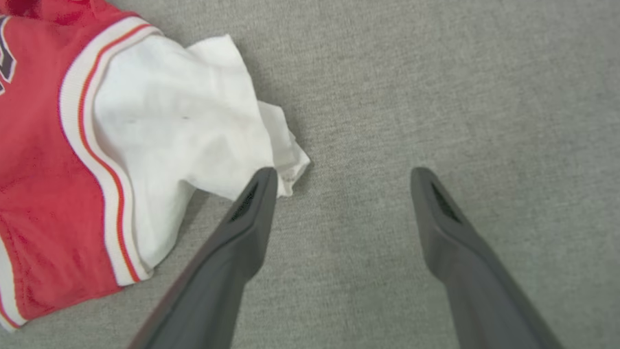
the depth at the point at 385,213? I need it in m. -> 0.155m
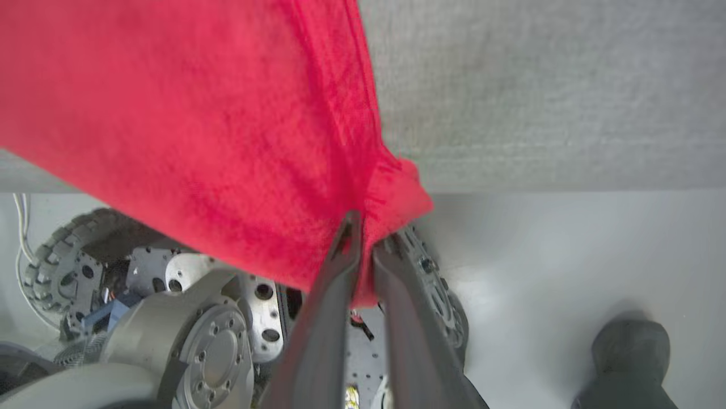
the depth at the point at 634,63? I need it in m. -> 0.093m
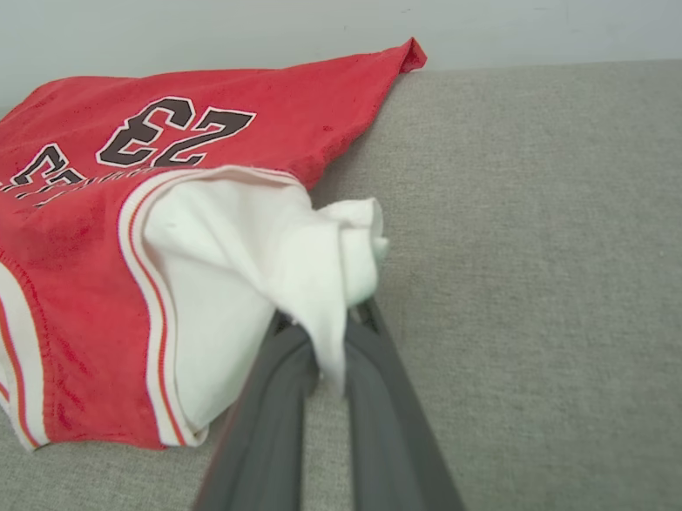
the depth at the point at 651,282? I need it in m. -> 0.194m
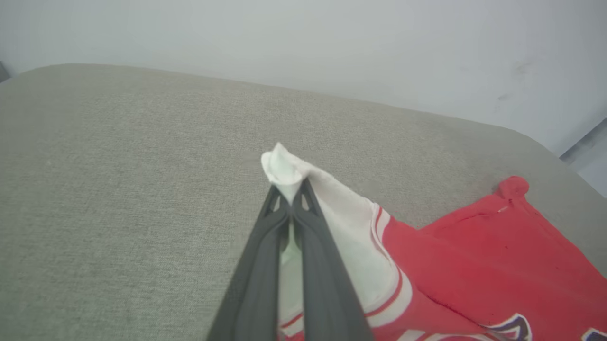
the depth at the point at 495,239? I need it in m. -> 0.252m
